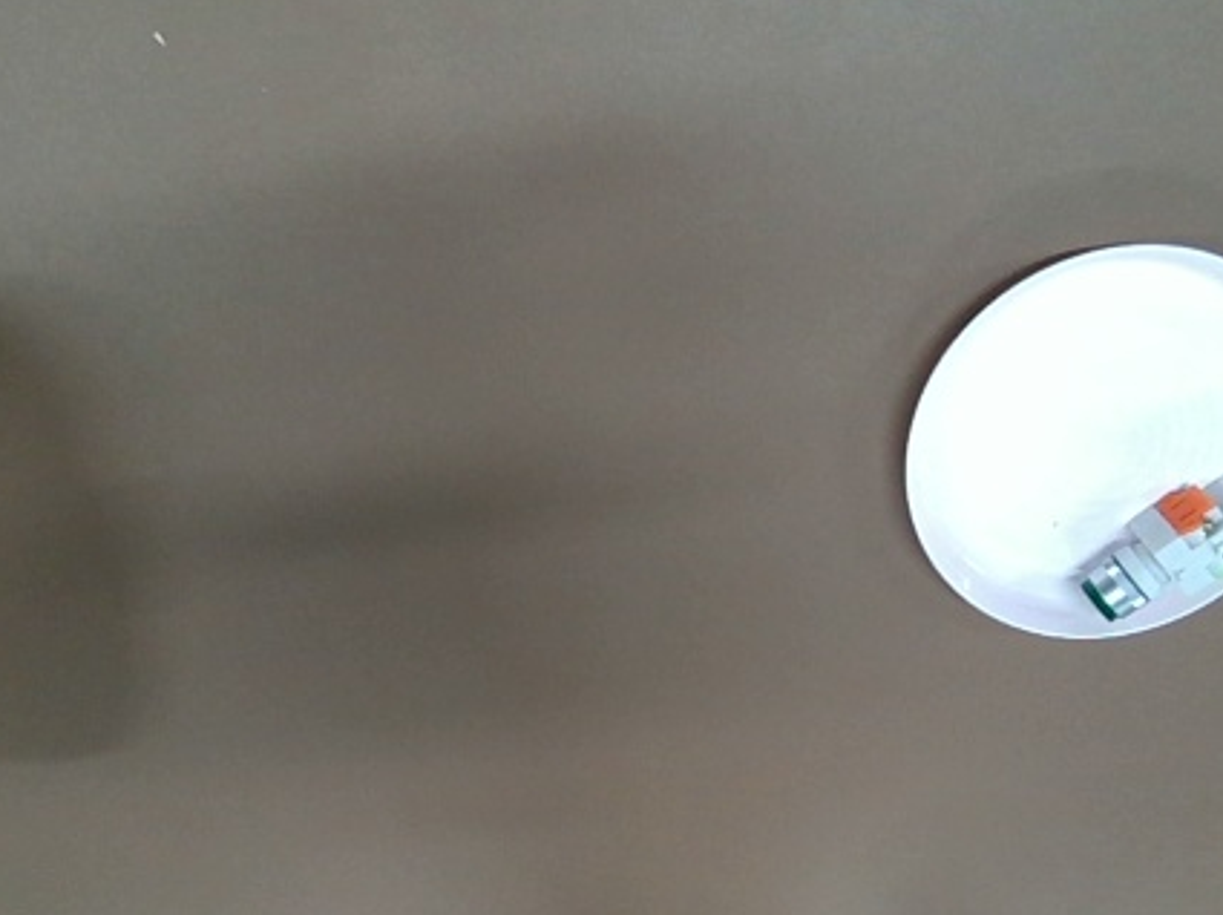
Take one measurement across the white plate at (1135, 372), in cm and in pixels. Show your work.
True size ≈ 17.8 cm
Edge pixels: (1117, 248), (1117, 634)
Size in pixels = 634 - 248 = 386 px
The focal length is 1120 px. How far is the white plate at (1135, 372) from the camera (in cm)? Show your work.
Depth = focal length * true size / size in pixels = 1120 * 17.8 / 386 = 51.6 cm
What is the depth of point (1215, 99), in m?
0.446
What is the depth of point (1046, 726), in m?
0.582
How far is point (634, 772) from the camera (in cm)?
60.4
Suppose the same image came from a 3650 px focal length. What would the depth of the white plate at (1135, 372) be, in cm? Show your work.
Depth = focal length * true size / size in pixels = 3650 * 17.8 / 386 = 168.3 cm
